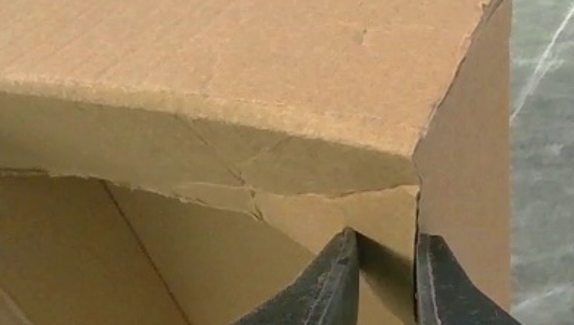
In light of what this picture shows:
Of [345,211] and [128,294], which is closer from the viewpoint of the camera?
[345,211]

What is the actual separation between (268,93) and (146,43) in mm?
41

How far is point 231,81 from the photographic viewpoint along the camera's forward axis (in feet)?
0.460

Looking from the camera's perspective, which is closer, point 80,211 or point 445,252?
point 445,252

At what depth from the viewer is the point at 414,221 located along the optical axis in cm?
12.7

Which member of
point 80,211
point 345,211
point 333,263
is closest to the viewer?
point 333,263

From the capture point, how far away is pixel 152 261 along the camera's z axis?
31.1 cm

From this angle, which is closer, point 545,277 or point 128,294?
point 128,294

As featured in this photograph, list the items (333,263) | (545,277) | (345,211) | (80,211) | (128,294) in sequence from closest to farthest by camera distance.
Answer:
(333,263) < (345,211) < (80,211) < (128,294) < (545,277)

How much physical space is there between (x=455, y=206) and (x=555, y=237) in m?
0.239

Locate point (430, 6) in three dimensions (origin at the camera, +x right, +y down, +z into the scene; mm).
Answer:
(34, -37, 147)

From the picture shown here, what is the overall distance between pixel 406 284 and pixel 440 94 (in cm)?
4.7

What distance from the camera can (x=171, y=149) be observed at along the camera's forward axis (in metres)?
0.155

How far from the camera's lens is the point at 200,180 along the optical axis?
0.528 feet

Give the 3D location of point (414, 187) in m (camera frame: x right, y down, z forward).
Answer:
(0.025, 0.005, 0.121)

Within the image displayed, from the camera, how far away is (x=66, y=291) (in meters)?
0.275

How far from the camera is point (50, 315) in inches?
10.60

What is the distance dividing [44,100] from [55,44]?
16mm

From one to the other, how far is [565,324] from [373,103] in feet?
0.850

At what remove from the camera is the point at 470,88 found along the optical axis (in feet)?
0.451

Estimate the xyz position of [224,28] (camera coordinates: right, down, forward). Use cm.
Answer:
(-1.4, -3.2, 15.7)

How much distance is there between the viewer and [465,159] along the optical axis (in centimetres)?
14.3

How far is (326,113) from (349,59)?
0.058ft
